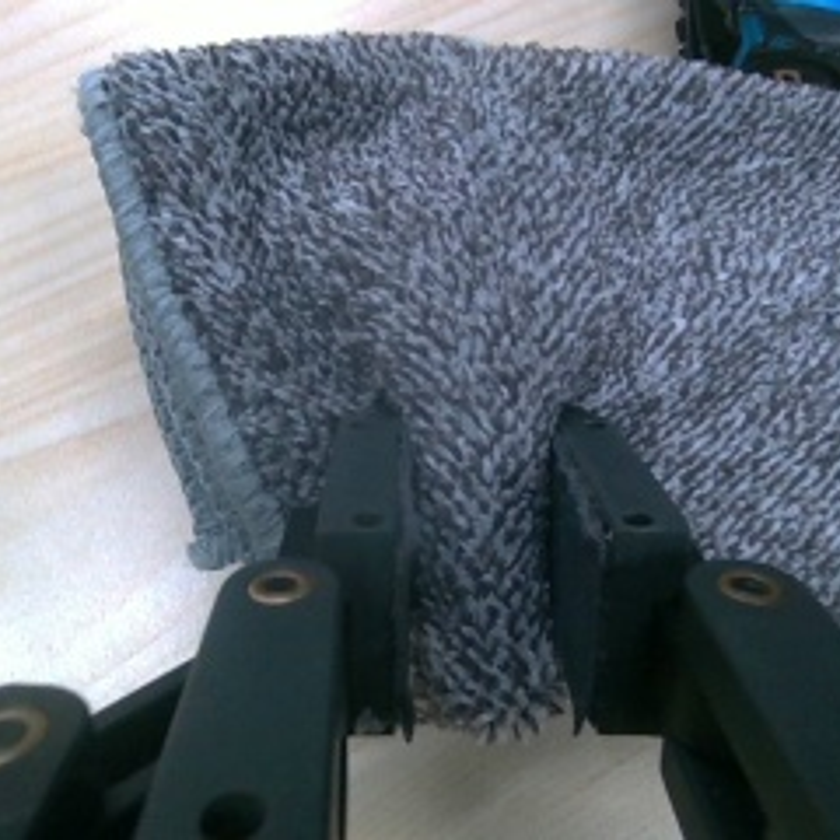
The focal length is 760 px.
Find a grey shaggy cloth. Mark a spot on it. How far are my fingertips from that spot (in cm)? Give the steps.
Where the fingertips would meet: at (464, 471), depth ≈ 11.4 cm
Grey shaggy cloth: at (495, 236), depth ≈ 10.1 cm
Ahead = object depth - fingertip depth = 10.1 - 11.4 = -1.3 cm
Right of the fingertips ≈ 0.3 cm
Down from the fingertips ≈ -3.2 cm
Total distance = √(ahead² + right² + down²) = √((-1.3)² + 0.3² + (-3.2)²) = 3.5 cm
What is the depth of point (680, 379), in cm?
9.9
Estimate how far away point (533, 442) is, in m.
0.094
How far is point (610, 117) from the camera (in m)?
0.112
